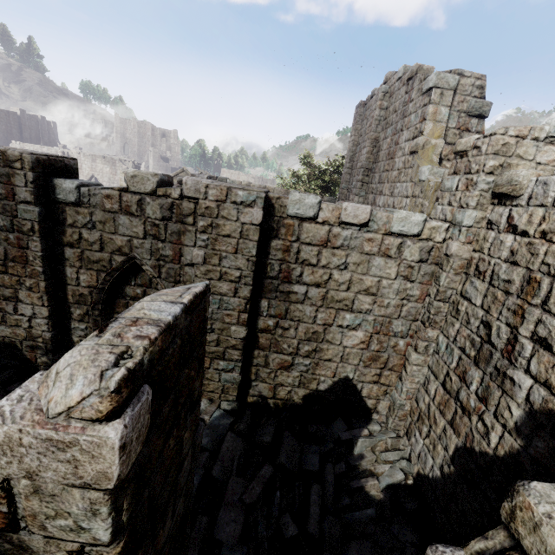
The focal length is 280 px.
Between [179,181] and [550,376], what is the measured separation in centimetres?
2050

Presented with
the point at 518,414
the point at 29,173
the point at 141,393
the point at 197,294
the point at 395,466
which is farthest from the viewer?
the point at 395,466

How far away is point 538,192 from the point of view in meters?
4.38

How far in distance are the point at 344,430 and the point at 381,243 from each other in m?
4.71

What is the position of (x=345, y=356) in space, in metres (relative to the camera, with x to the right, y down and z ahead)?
(1.71, 1.99, 6.97)

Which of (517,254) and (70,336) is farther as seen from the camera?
(70,336)

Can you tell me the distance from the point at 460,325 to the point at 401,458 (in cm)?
358

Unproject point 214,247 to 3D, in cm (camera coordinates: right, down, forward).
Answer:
(-132, -63, 585)

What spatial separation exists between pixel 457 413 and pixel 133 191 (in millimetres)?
7901

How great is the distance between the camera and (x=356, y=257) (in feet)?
20.2

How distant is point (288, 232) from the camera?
6047 millimetres

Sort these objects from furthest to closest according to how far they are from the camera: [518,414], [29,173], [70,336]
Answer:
[70,336]
[29,173]
[518,414]

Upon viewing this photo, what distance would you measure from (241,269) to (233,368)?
255 centimetres

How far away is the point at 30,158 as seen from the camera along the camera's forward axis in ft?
17.9

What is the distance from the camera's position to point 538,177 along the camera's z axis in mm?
4418

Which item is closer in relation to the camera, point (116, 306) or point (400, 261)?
point (400, 261)

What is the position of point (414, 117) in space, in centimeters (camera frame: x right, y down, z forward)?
(478, -556, 965)

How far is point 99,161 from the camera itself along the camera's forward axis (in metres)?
41.0

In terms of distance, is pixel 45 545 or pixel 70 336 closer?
pixel 45 545

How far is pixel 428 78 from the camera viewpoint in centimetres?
890

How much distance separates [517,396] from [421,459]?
10.1ft

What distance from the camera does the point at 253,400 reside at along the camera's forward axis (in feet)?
24.5

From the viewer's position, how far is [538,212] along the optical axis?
4320 millimetres
